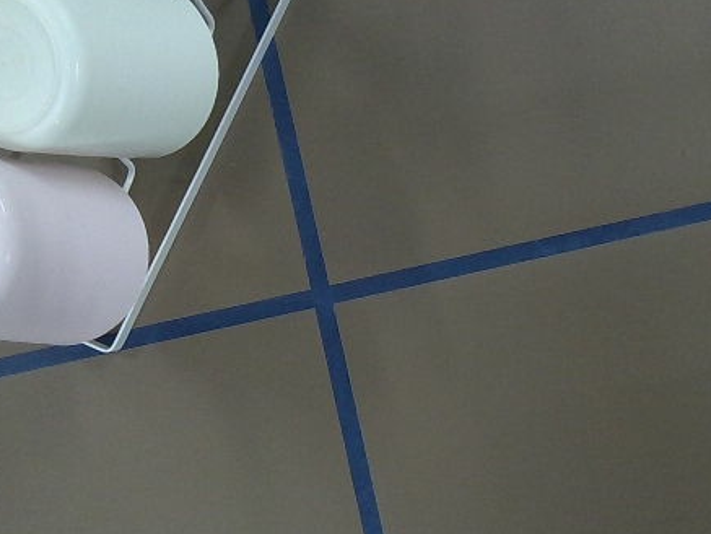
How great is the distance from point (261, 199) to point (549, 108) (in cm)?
16.2

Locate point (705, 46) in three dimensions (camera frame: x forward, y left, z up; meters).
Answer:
(0.410, -0.189, 0.119)

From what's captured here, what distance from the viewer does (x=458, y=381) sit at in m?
0.398

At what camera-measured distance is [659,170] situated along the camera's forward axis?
0.406 metres

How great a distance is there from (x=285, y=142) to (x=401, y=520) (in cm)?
20.9

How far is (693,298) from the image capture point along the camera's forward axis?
0.402 metres

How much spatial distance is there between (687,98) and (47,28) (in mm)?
323

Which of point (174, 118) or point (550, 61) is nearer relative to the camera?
point (174, 118)

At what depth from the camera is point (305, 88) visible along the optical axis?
0.408 metres

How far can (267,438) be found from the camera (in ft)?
1.301

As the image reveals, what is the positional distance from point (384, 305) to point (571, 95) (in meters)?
0.151

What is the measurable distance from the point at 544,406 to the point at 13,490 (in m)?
0.282

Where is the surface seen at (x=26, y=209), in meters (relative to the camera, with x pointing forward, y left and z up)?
(0.249, 0.108, 0.019)

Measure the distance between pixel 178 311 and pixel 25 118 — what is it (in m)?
0.167

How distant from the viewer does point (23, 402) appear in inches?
15.63

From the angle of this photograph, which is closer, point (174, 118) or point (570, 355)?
point (174, 118)

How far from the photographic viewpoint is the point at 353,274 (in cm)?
40.2

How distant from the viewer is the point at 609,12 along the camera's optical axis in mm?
411

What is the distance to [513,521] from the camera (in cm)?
39.4

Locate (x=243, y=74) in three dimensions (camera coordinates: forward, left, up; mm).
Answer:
(408, 60, 103)

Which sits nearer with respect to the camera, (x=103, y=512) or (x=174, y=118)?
(x=174, y=118)
